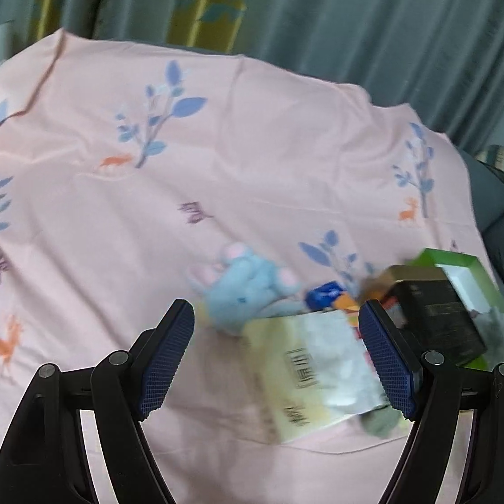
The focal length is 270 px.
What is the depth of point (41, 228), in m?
0.262
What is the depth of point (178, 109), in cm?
43.9
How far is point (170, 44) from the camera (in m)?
0.706
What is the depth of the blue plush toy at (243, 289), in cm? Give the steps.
True size ≈ 9.1 cm
Edges: (206, 309), (286, 268)
Apparent size = √((286 - 206)² + (309 - 268)²) = 90 px
Depth = focal length × true size / apparent size = 270 × 9.1 / 90 = 27.3 cm
